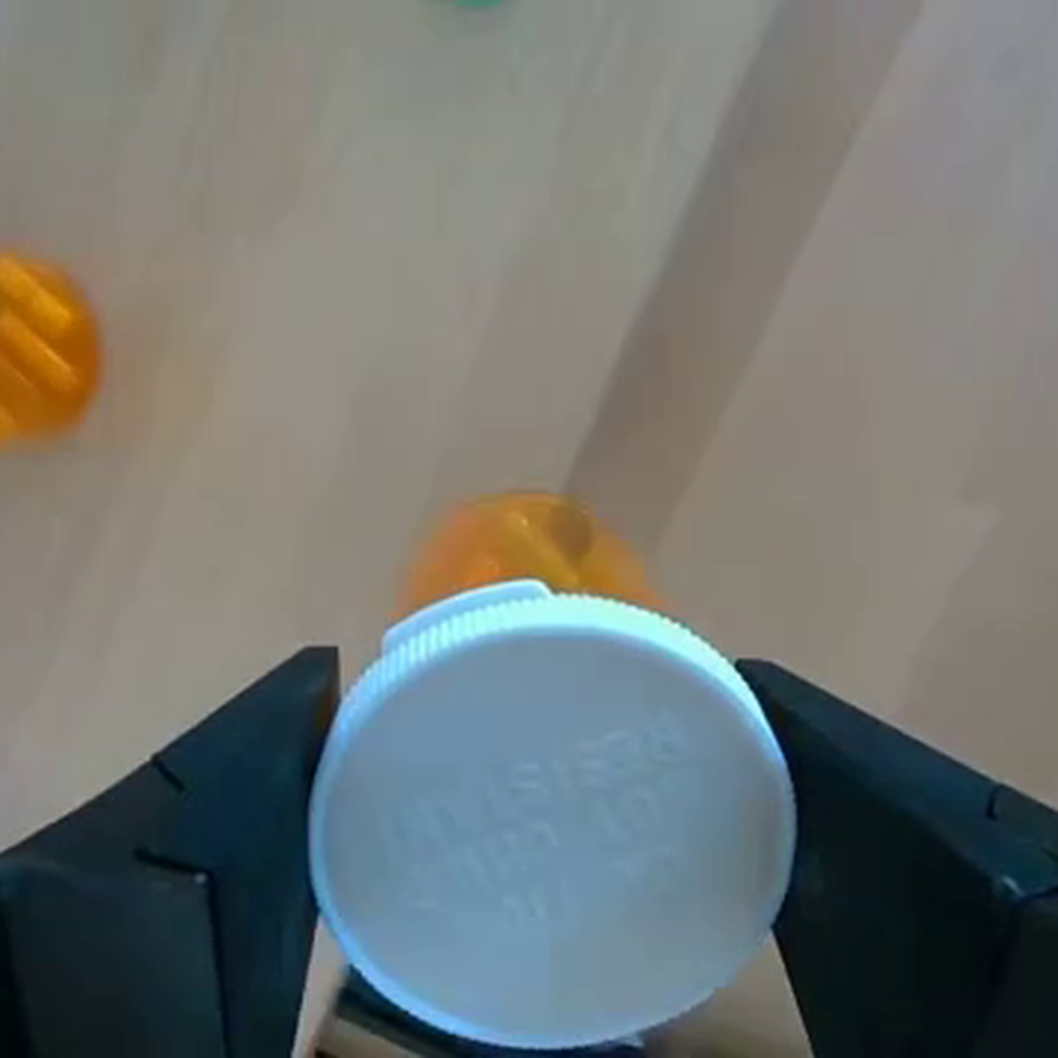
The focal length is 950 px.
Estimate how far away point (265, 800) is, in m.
0.072
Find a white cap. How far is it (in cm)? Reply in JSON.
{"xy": [556, 794], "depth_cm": 8.8}
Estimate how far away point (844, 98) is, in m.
0.293
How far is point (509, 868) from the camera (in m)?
0.089
